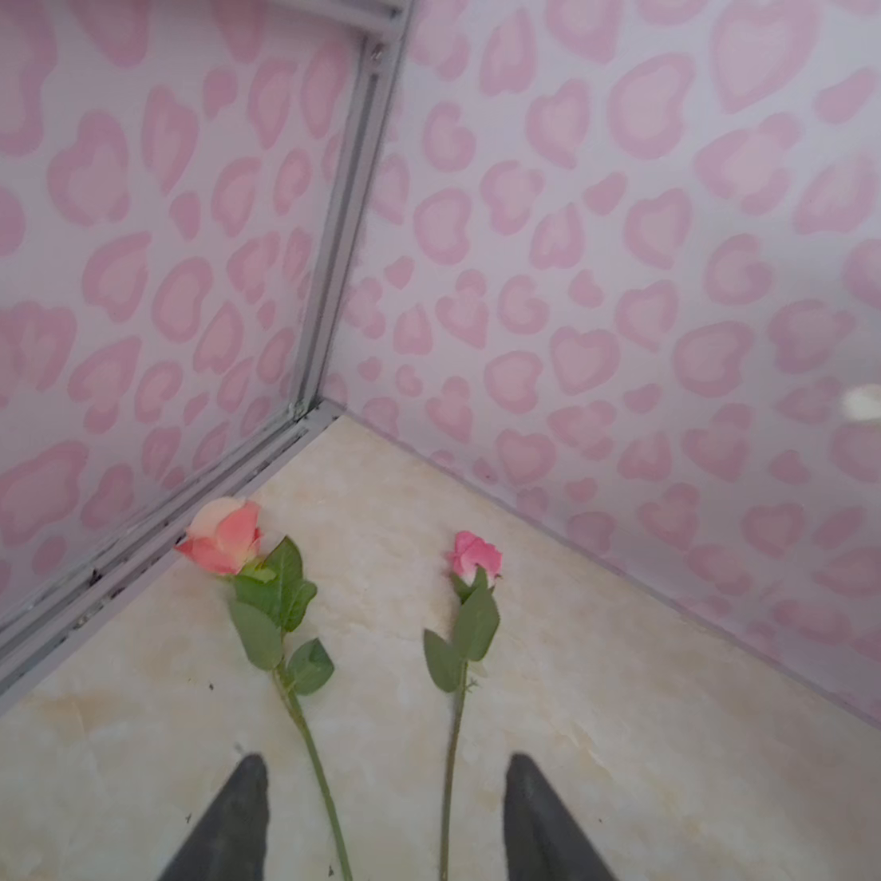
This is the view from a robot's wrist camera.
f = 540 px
**Question:** I'm about to grab the bloom seen at (x=218, y=547). How wide is it, in centimetres?
**Answer:** Around 5.8 cm, I'd say.

**Question:** Work out how far the pink rosebud seen at (x=473, y=553) is from the camera's viewpoint. Use centimetres.
**Answer:** Estimated at 53.1 cm.

